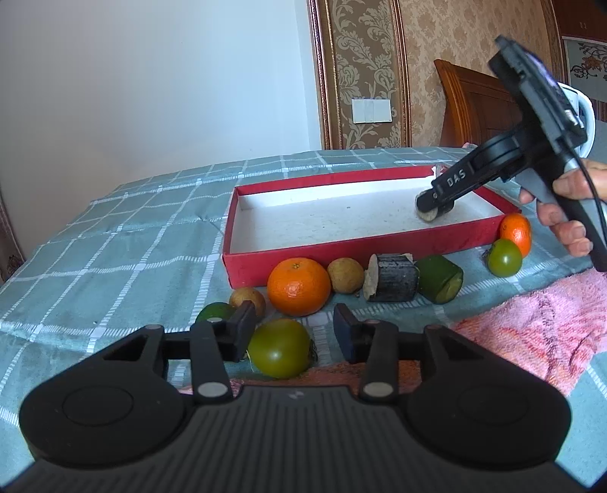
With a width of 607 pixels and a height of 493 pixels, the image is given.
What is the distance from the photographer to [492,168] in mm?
166

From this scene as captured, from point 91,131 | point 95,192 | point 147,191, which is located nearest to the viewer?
point 147,191

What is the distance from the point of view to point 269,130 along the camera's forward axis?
3.035 feet

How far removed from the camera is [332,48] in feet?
2.577

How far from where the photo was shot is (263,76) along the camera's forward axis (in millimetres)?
838

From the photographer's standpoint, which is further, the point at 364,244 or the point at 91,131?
the point at 91,131

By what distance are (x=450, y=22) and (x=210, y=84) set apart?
3.934ft

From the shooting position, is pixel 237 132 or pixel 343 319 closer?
pixel 343 319

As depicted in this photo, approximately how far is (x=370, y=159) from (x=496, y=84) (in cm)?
128.1

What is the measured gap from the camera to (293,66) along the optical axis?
857 millimetres

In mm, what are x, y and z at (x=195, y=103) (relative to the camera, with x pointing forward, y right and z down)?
(801, -327, -443)

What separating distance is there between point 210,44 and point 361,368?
0.975 meters

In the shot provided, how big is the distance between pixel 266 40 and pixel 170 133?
45.4 centimetres

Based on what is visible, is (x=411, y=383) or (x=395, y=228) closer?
(x=411, y=383)

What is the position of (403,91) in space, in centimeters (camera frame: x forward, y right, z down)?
(95.0, 42.6, -58.5)

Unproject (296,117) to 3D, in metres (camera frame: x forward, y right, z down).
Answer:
(0.940, 0.000, -0.433)

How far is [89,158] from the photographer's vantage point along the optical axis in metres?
0.733

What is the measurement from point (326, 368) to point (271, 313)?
7.1 centimetres

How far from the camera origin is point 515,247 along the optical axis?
19.2 centimetres

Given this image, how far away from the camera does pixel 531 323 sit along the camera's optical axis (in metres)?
0.133

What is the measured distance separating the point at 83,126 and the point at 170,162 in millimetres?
354

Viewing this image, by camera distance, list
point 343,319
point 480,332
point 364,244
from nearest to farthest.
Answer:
point 343,319 < point 480,332 < point 364,244

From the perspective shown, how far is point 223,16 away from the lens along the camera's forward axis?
701mm
